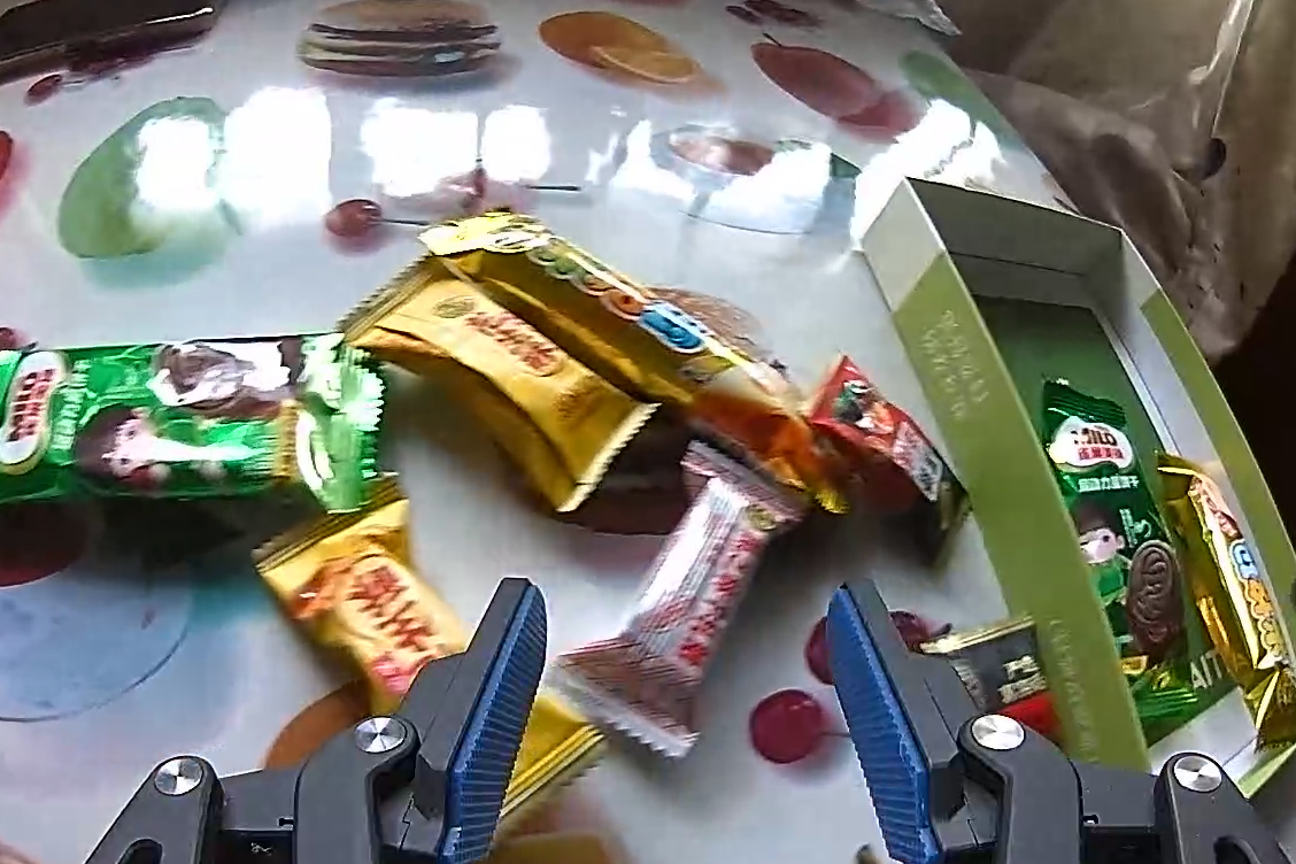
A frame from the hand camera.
Operator: If a finger tracing straight across the picture must touch the orange-yellow packet at (604, 318) before the green Milo packet at (234, 417), does it start from the right or left?
Robot: right
Operator: Towing the dark phone at (139, 13) and the green Milo packet at (234, 417) away from the lens together, is the dark phone at (139, 13) the trailing one?
Robot: no
Operator: Which direction, left or right from the camera's perspective, does the dark phone at (139, 13) travel if someone pushes it directly away from the yellow packet at (337, 572)?
Robot: left
Operator: Between the dark phone at (139, 13) and the yellow packet at (337, 572), which has the larger pixel column number, counting from the image's left edge: the yellow packet at (337, 572) or the dark phone at (139, 13)?
Robot: the yellow packet
Operator: Counting sideways only, which of the orange-yellow packet at (604, 318) or the green Milo packet at (234, 417) sits farther from the right side of the frame?
Robot: the green Milo packet
